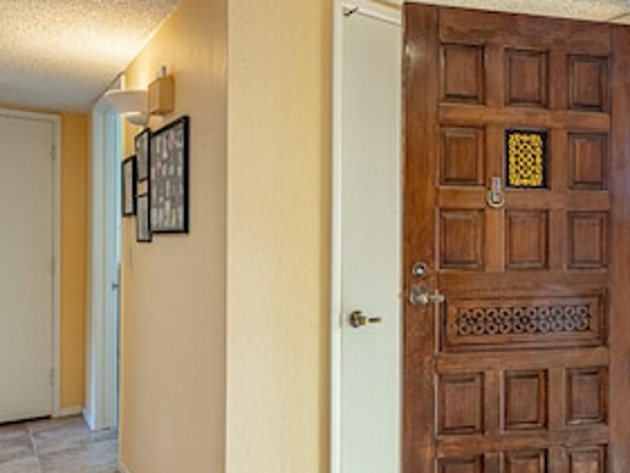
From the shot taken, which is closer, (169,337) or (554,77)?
(554,77)

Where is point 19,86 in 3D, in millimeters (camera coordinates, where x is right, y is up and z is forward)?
(-1768, 936, 4412)

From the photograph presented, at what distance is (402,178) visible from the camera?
90.6 inches

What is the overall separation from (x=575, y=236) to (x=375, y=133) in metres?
0.89

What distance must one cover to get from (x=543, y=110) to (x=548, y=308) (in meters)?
0.78

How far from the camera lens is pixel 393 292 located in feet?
8.38

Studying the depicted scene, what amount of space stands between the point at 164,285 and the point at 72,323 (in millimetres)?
2465

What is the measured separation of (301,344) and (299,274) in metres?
0.26

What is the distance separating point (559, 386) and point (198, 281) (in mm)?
1457

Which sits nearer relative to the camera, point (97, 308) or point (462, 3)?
point (462, 3)

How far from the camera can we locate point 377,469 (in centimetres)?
251

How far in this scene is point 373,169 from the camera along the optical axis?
98.7 inches

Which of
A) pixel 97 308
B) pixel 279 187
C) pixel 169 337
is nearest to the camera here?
pixel 279 187

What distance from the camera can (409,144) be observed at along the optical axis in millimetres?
2297

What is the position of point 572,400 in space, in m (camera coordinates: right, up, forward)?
(1.03, -0.65, 2.35)

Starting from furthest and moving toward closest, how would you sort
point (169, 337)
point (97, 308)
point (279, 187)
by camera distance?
point (97, 308) > point (169, 337) > point (279, 187)

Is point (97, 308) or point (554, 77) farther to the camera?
point (97, 308)

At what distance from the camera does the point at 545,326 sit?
2.35 metres

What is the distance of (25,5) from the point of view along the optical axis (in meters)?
2.93

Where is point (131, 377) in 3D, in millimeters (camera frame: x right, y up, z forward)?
(-927, -752, 3630)

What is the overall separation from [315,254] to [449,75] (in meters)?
0.84

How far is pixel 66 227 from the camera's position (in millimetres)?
5143

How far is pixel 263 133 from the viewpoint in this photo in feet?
7.51
